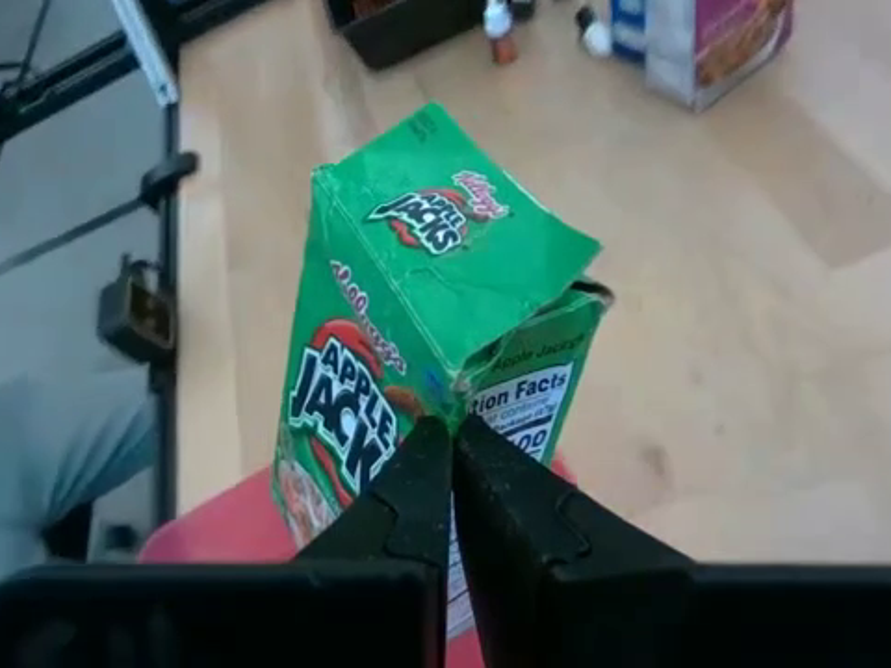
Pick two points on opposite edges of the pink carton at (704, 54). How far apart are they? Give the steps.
Actual span ≈ 7.8 cm
Endpoints: (646, 54), (774, 54)
Span in the image = 774 − 646 = 128 px
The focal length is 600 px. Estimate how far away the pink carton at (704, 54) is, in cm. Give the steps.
Distance = focal length × actual span ÷ span in the image = 600 × 7.8 ÷ 128 = 36.6 cm
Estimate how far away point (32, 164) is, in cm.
263.7
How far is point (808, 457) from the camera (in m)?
0.26
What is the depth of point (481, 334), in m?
0.10
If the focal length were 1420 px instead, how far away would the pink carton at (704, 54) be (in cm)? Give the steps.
Distance = focal length × actual span ÷ span in the image = 1420 × 7.8 ÷ 128 = 86.5 cm
